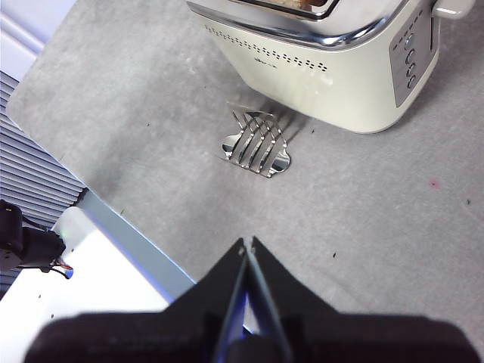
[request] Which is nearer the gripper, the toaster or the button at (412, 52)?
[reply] toaster
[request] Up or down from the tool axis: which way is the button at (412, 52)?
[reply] up
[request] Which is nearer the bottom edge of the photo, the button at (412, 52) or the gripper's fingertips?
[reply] the gripper's fingertips
